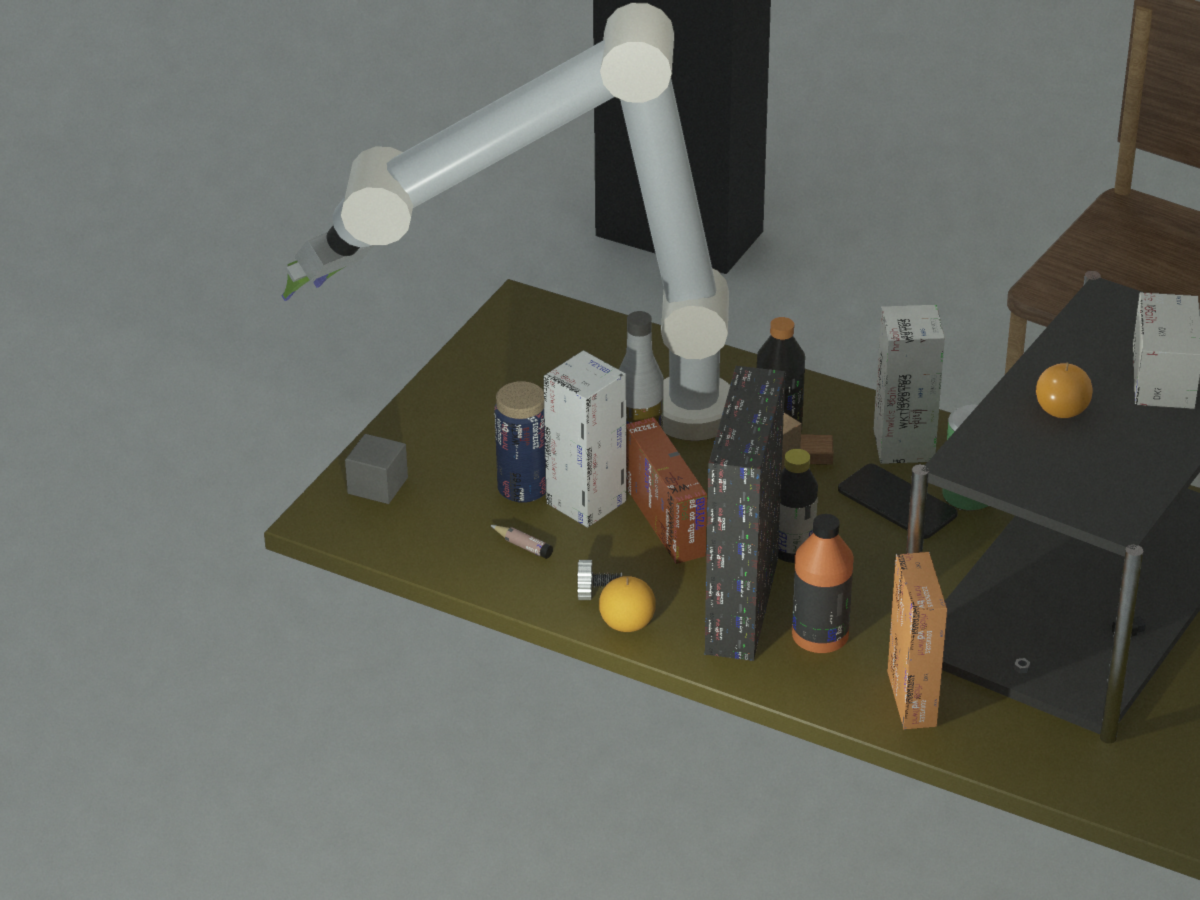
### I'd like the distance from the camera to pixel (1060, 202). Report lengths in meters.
About 5.79 m

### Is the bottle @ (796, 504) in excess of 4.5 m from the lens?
No

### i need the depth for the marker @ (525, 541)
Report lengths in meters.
About 3.52 m

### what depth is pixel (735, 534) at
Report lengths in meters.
About 3.26 m

